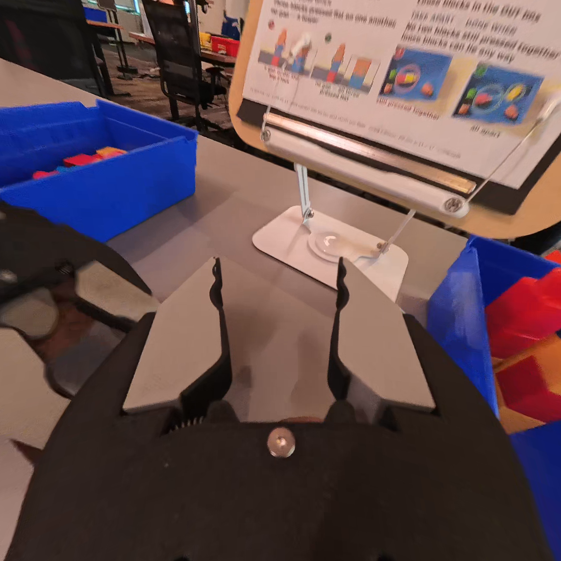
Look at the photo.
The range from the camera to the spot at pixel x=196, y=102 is 2295 mm.
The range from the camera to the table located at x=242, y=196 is 455 mm.
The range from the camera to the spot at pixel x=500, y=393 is 206 mm.
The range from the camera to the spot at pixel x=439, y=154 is 203 mm.
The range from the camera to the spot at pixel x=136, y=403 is 61 mm.
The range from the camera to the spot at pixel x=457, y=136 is 196 mm.
